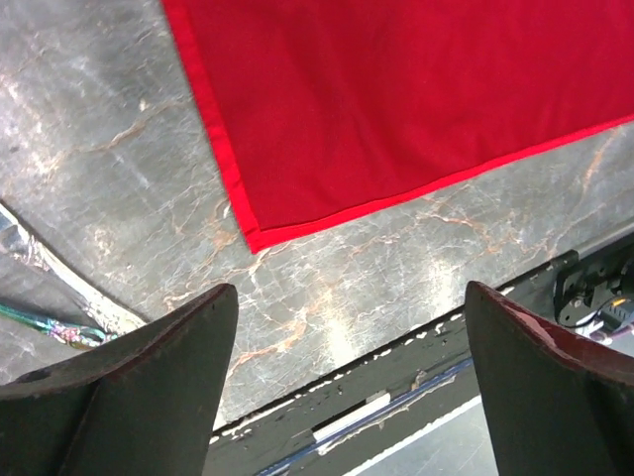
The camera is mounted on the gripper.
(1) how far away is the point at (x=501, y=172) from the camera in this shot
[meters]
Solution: roughly 0.296 m
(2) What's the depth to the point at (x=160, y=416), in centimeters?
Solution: roughly 9.1 cm
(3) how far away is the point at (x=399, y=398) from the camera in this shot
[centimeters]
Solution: roughly 36.0 cm
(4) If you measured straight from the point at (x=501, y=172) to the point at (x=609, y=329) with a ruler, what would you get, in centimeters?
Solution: roughly 29.7 cm
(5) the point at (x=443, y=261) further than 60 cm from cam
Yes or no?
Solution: no
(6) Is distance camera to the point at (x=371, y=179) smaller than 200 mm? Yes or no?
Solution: no
